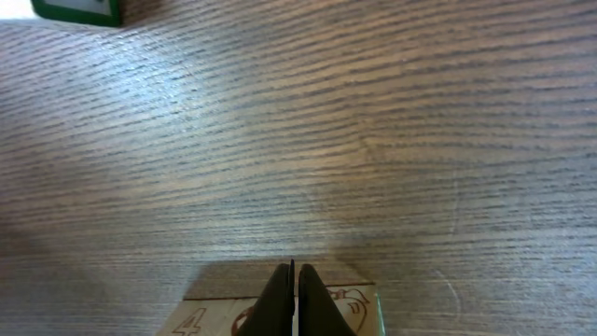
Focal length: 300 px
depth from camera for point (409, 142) About 0.096 m.
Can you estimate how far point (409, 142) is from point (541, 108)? Around 0.037 m, point to point.
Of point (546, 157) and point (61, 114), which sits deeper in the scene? My answer is point (61, 114).
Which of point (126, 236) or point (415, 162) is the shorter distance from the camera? Point (415, 162) is closest.
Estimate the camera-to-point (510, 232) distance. Close to 0.097 m.
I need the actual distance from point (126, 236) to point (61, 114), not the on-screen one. Roughly 0.057 m.
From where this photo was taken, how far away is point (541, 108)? 0.085 m or so.
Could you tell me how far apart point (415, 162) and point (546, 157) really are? Estimated: 0.037 m.
